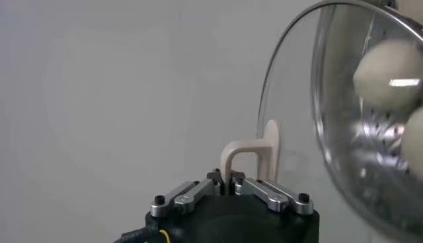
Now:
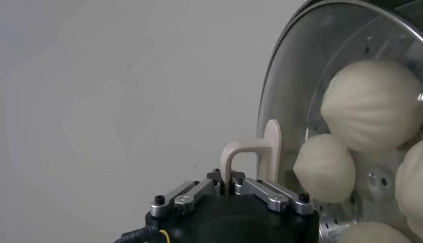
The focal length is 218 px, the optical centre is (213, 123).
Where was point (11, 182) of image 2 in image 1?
[80, 121]
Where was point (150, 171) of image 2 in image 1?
[199, 112]
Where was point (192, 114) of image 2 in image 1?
[240, 57]
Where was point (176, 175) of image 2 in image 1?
[223, 116]
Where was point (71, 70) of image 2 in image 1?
[130, 17]
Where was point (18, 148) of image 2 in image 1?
[86, 90]
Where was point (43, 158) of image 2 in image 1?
[106, 100]
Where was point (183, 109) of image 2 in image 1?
[232, 52]
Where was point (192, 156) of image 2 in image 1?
[239, 98]
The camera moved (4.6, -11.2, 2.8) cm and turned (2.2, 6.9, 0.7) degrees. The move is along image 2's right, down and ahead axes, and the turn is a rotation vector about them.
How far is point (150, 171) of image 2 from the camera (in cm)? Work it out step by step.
Same point in image 1: (199, 112)
Lens distortion: small
Corrected for the turn = (199, 112) rotated by (-2.2, -6.9, -0.7) degrees = (172, 121)
Parallax in y = 121 − 171 = -50 px
Pixels from centre = 121 − 123 = -2 px
Depth = (focal length × move down − pixels from centre × move ahead) ÷ parallax = (218 × (-11.2) − (-2) × 2.8) ÷ (-50) = (-2441.6 − (-5.6)) ÷ (-50) = -2436 ÷ (-50) = 48.7 cm
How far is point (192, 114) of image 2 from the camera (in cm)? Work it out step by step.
Same point in image 1: (240, 57)
Lens distortion: small
Corrected for the turn = (240, 57) rotated by (-2.2, -6.9, -0.7) degrees = (213, 66)
Parallax in y = 66 − 114 = -48 px
Pixels from centre = 66 − 123 = -57 px
Depth = (focal length × move down − pixels from centre × move ahead) ÷ parallax = (218 × (-11.2) − (-57) × 2.8) ÷ (-48) = (-2441.6 − (-159.6)) ÷ (-48) = -2282 ÷ (-48) = 47.5 cm
